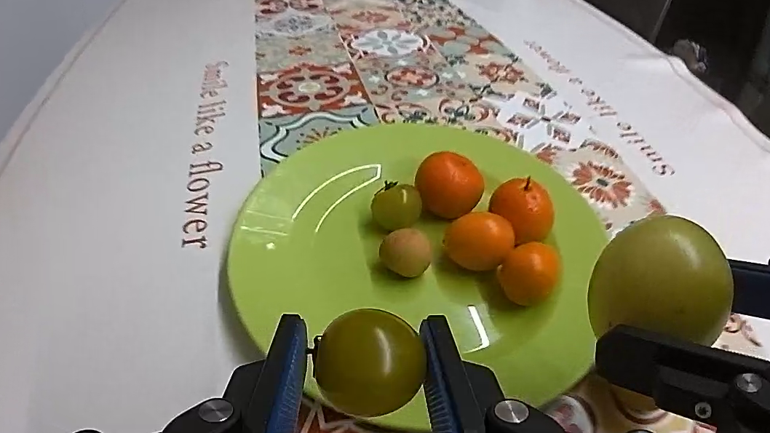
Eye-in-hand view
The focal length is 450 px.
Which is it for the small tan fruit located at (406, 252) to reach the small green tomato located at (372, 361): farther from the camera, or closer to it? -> closer
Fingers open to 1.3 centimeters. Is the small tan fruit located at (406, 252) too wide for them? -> yes
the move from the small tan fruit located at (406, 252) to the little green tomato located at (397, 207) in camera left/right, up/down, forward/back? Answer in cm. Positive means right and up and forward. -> (-0.3, +2.4, +1.9)
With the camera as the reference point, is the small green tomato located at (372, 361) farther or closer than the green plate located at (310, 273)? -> closer
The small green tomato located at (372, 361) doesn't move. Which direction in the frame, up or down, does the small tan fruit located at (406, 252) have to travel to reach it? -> down
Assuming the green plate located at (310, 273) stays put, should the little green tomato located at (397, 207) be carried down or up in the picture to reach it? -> down
